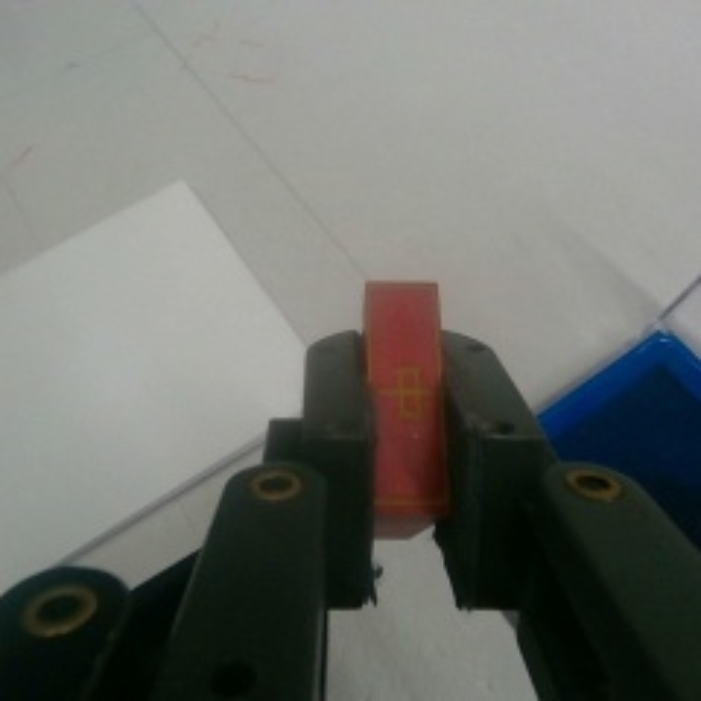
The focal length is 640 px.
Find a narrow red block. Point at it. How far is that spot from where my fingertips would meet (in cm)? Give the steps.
Where the fingertips would meet: pixel (387, 386), depth ≈ 11.2 cm
Narrow red block: pixel (401, 302), depth ≈ 9.7 cm
Forward = object depth - fingertip depth = 9.7 - 11.2 = -1.5 cm
Right of the fingertips ≈ 0.1 cm
Down from the fingertips ≈ -1.4 cm
Straight-line distance = √(forward² + right² + down²) = √((-1.5)² + 0.1² + (-1.4)²) = 2.1 cm
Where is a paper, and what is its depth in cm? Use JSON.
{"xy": [10, 422], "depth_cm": 20.1}
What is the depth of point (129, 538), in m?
0.184
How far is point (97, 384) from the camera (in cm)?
20.5
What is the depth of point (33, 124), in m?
0.269
